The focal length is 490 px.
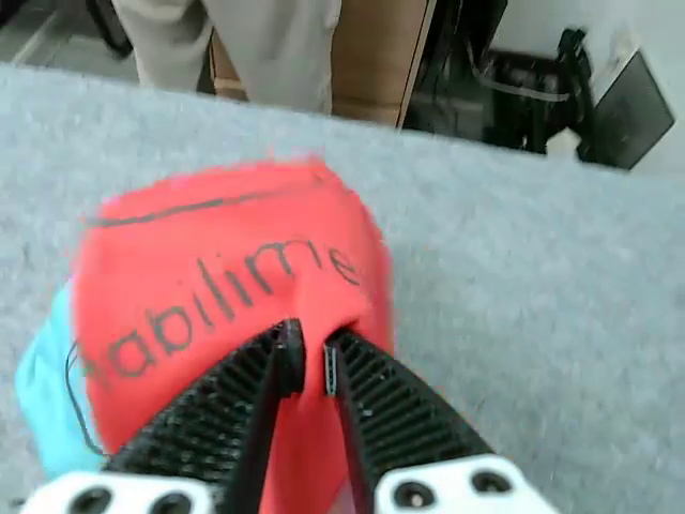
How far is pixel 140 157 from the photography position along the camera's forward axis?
1.572ft

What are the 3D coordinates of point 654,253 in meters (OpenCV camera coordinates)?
(0.278, 0.003, 0.418)

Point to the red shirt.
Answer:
[215,289]

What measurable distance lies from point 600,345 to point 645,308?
0.056m

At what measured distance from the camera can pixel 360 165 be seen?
0.473 meters

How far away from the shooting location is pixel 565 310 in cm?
38.7

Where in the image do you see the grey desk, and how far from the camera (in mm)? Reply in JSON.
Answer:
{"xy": [536, 321], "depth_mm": 381}

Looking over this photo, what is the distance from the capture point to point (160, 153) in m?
0.483

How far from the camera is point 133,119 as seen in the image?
51.0cm

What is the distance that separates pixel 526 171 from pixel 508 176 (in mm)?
18

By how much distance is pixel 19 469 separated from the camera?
32.3 centimetres

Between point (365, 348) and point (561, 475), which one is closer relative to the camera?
point (365, 348)

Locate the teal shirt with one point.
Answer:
[48,365]

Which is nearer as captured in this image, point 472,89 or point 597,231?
point 597,231

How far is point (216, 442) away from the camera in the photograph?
0.086 m

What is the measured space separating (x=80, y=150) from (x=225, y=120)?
5.70 inches

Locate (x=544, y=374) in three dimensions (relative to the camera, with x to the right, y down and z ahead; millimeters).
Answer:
(157, 91, 357)

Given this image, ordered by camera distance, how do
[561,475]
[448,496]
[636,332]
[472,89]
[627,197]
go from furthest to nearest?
[472,89] → [627,197] → [636,332] → [561,475] → [448,496]

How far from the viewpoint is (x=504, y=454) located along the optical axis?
0.326 metres

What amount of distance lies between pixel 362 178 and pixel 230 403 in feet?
1.261
